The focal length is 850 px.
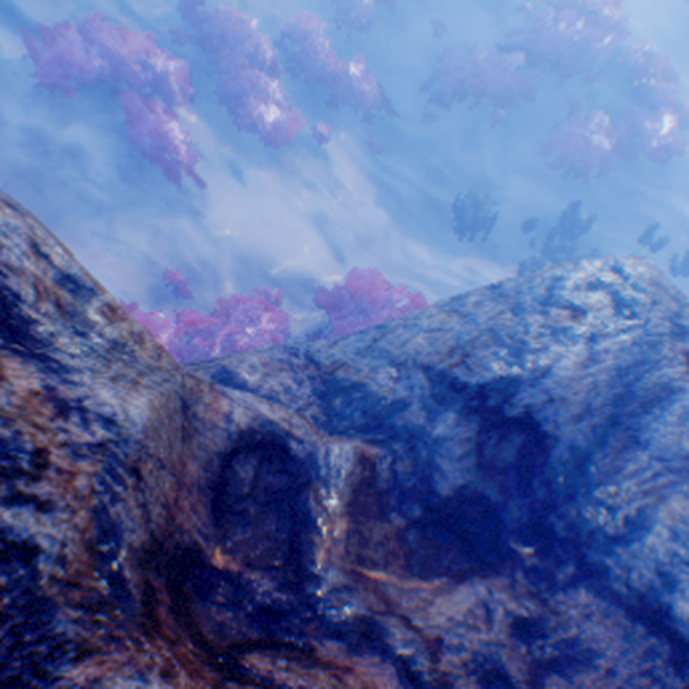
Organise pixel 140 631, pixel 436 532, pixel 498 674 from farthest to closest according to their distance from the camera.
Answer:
pixel 436 532
pixel 498 674
pixel 140 631

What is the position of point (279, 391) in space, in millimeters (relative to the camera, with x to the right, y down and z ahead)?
(-427, 295, 5433)

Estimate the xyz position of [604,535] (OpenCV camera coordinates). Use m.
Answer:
(1.59, 1.18, 5.38)

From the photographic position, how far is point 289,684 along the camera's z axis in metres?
3.21

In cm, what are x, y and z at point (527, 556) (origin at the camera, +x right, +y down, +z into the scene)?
(111, 131, 535)

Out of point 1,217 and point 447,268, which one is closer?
point 1,217

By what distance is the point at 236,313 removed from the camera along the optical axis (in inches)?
413

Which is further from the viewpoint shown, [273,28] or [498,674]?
[273,28]

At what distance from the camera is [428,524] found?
16.7 feet

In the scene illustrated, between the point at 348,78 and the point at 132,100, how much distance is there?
17.1 ft

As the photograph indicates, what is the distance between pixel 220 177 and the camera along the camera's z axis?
1286 cm

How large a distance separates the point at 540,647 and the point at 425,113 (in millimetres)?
13896

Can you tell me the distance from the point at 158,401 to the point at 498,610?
2481 mm

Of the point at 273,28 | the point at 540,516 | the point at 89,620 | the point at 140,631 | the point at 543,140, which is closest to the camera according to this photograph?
the point at 89,620

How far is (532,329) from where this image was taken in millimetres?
5926

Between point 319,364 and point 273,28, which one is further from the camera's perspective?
point 273,28

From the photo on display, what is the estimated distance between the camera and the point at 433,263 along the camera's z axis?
49.1 ft

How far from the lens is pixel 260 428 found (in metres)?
4.29

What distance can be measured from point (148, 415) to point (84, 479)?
0.43m

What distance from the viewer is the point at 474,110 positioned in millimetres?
17514

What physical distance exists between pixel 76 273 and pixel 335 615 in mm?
1916

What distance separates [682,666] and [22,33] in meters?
11.3

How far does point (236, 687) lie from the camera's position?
3038 mm
